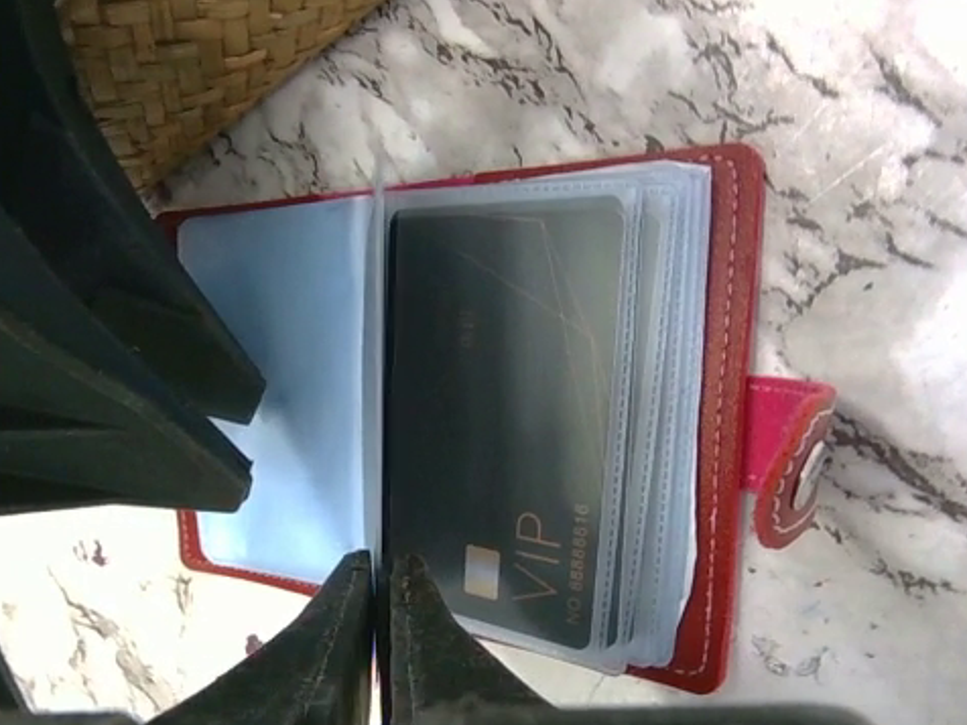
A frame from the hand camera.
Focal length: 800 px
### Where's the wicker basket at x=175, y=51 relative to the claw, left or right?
It's left for the wicker basket at x=175, y=51.

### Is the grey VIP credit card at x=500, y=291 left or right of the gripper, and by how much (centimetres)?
Just about 2.4 centimetres to the right.

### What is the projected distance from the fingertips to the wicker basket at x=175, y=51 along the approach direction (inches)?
That'd be 3.7 inches.

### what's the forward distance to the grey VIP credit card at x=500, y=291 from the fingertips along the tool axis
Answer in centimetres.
Still 5.2 centimetres.

